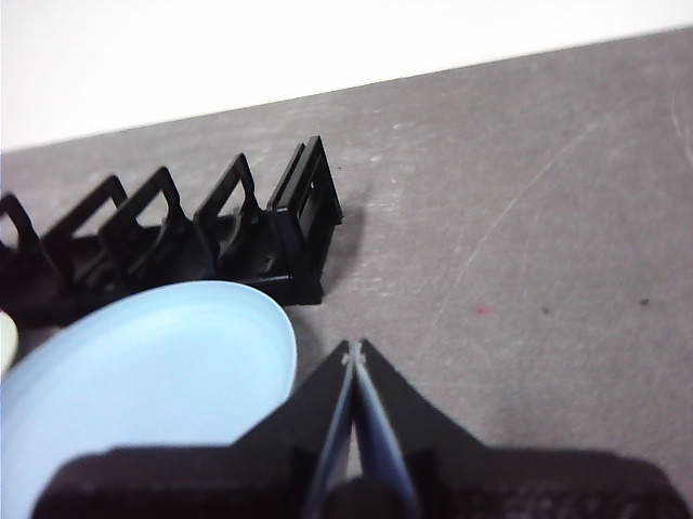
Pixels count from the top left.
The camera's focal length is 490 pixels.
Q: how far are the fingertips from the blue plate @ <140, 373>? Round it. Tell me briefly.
25 centimeters away.
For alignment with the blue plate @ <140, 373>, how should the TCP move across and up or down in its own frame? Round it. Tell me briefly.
Go 14 centimeters to the left and 12 centimeters down.
